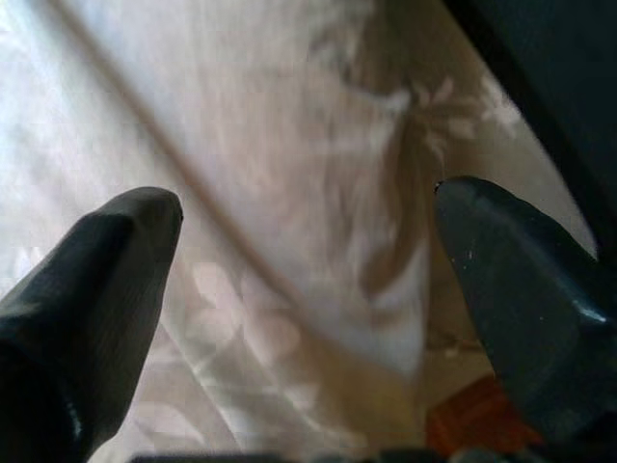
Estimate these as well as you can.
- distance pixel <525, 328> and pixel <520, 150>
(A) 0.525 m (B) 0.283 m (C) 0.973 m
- (B) 0.283 m
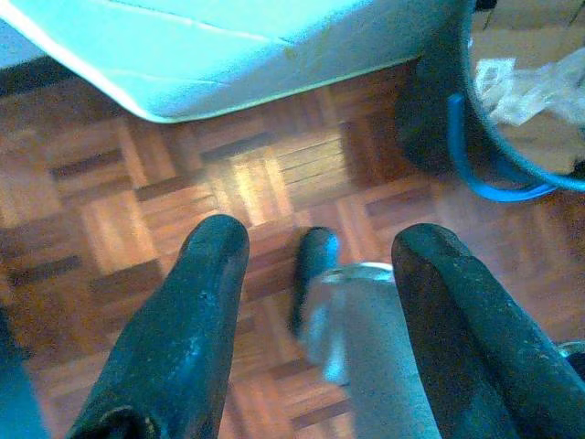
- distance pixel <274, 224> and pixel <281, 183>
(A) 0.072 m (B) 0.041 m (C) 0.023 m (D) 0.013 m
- (A) 0.072 m
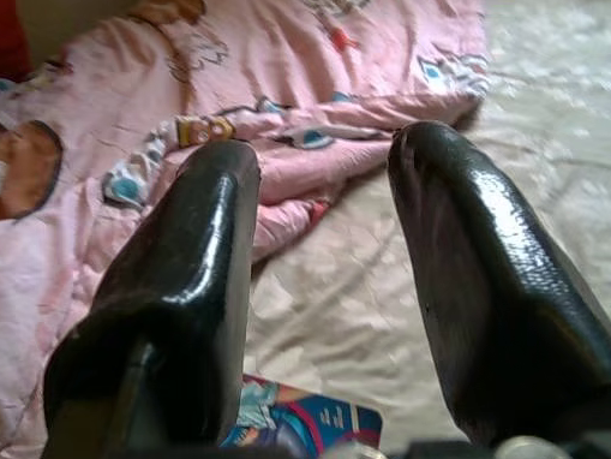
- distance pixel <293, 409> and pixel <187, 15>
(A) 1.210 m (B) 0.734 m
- (B) 0.734 m
